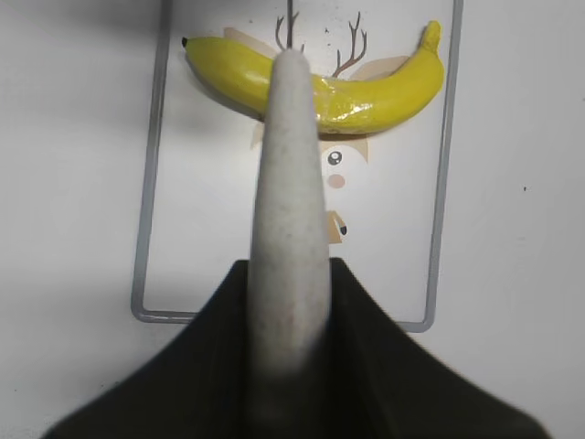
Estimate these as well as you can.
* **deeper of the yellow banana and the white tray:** the white tray
